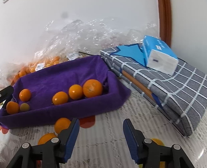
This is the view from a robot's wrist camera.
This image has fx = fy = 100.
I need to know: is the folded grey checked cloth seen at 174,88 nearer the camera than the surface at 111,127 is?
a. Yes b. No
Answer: b
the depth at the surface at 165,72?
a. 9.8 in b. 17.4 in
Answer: a
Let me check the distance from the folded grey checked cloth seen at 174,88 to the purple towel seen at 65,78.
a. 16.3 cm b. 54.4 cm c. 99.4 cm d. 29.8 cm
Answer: d
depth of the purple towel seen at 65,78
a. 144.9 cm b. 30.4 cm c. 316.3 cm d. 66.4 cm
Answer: b
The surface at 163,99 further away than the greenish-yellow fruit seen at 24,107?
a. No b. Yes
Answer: a
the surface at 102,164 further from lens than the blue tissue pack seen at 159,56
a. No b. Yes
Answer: a
